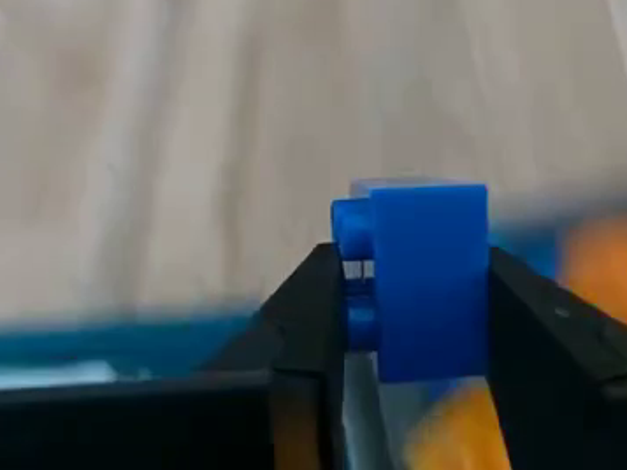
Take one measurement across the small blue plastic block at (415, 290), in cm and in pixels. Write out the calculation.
Actual size: about 3.0 cm
Opposite edges: (408, 185), (421, 379)
Size in pixels = sqrt((421 - 408)^2 + (379 - 185)^2) = 194 px
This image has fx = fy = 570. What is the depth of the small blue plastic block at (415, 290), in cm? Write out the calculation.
Depth = focal length * actual size / size in pixels = 570 * 3.0 / 194 = 8.8 cm
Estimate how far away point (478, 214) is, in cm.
8.9
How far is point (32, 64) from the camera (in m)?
0.349
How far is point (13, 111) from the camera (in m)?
0.333
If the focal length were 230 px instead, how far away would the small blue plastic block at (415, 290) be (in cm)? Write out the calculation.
Depth = focal length * actual size / size in pixels = 230 * 3.0 / 194 = 3.6 cm
